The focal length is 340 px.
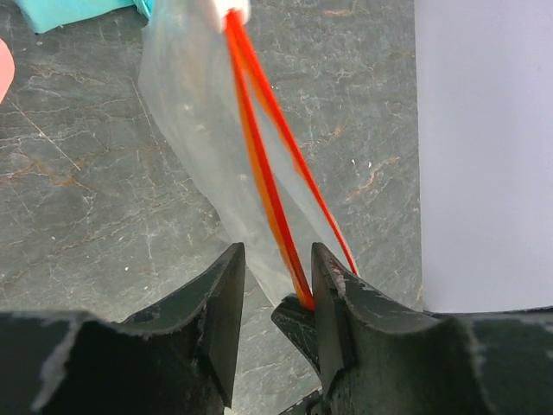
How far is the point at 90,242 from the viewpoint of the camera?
276 millimetres

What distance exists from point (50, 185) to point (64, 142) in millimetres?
36

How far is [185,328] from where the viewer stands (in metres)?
0.064

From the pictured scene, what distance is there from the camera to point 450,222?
2.231 ft

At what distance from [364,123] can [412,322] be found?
1.696 ft

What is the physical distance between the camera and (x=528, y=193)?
586mm

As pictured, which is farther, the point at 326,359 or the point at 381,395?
the point at 326,359

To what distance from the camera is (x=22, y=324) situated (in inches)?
1.32

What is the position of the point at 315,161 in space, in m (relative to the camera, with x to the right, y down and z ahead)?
(0.047, -0.063, 0.469)

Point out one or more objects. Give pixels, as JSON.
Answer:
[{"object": "clear zip-top bag", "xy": [203, 130]}]

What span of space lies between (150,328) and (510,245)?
2.310ft

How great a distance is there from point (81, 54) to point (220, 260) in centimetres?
24.9

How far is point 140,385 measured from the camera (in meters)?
0.049

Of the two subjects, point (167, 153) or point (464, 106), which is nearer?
point (167, 153)

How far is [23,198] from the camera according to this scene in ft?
0.807

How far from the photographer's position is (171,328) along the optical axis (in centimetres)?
6.2

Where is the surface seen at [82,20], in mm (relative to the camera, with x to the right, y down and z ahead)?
(-162, -152, 271)

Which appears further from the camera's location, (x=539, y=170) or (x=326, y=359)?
(x=539, y=170)
